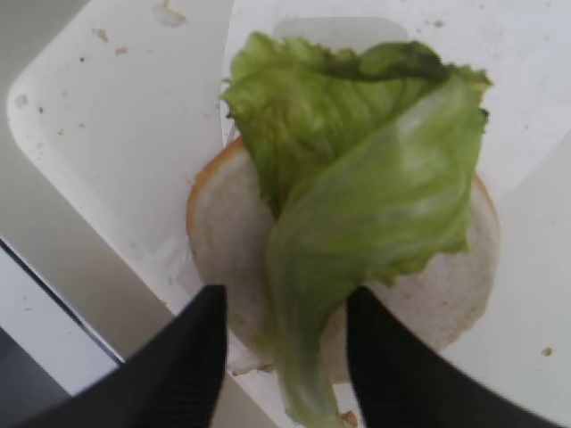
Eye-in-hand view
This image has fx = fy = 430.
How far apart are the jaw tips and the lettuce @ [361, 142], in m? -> 0.054
